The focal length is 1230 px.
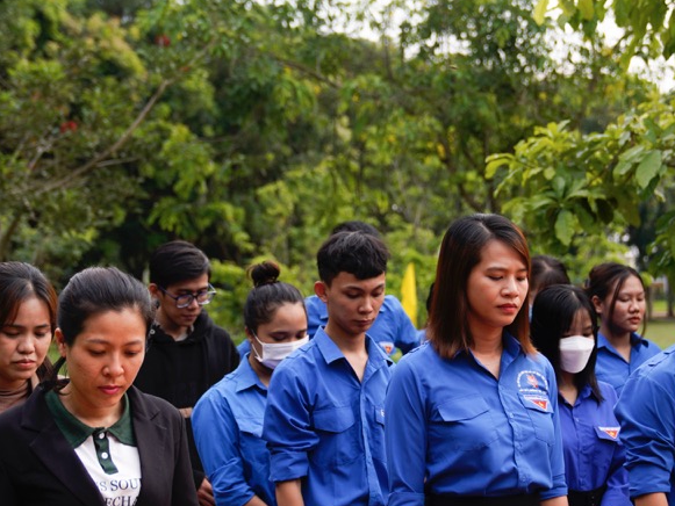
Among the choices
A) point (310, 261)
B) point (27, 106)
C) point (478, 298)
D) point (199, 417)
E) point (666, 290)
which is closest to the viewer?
point (478, 298)

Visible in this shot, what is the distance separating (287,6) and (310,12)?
8.2 inches

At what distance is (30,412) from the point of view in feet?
8.38

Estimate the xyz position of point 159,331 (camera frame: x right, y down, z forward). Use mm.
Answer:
(-680, 301, 4742)

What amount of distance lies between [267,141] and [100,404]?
11.1 m

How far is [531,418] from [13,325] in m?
1.31

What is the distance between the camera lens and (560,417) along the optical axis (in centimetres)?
404

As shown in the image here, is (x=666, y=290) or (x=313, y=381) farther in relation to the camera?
(x=666, y=290)

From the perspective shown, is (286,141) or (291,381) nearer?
(291,381)

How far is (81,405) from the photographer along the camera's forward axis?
2596mm

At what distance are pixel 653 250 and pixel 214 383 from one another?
2.14m

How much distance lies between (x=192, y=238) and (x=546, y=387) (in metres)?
11.3

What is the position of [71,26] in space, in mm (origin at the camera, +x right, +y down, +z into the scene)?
(-4266, -3639, 20158)

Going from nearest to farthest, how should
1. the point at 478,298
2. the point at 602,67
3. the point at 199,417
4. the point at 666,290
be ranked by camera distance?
the point at 478,298 → the point at 199,417 → the point at 666,290 → the point at 602,67

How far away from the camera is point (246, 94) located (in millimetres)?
10743

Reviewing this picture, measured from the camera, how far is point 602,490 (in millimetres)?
4083

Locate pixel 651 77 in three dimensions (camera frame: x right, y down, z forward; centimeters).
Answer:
(253, -142, 994)

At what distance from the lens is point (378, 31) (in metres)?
10.9

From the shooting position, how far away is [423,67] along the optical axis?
1067 cm

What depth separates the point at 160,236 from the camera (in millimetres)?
20039

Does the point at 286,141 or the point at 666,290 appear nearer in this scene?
the point at 666,290

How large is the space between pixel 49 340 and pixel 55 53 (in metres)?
14.8

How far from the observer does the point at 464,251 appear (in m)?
3.17
